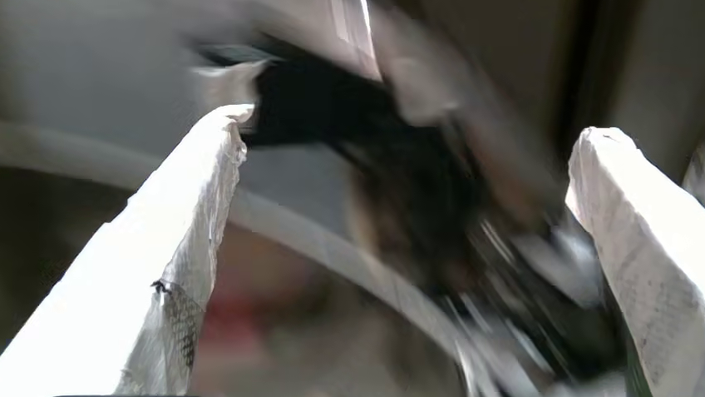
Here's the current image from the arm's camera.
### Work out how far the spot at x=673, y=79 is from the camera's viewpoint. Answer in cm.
38.4

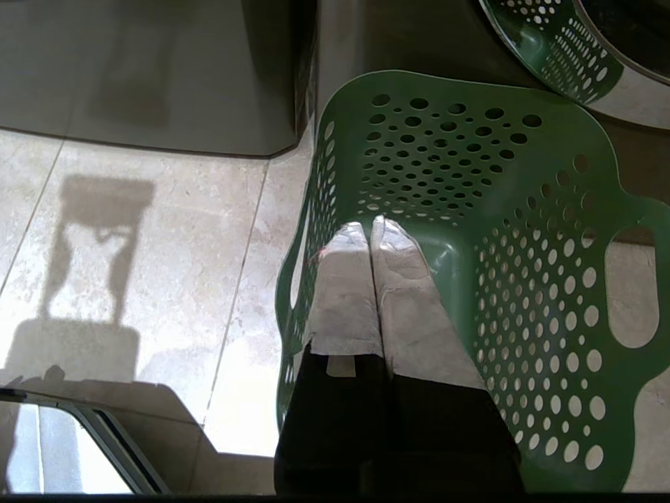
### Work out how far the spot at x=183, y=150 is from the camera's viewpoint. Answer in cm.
72.0

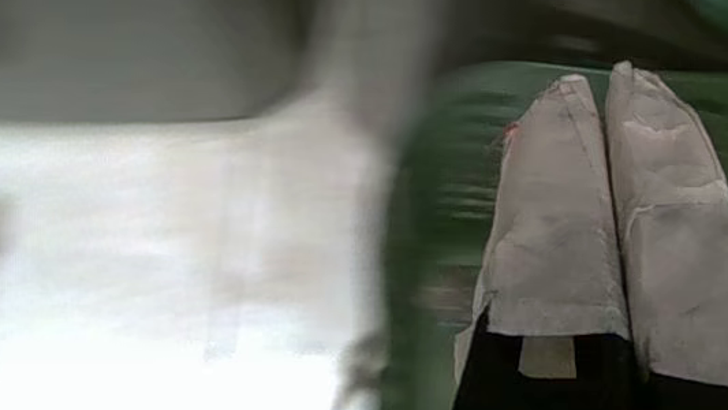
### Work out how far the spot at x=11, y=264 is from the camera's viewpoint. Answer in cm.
69.6

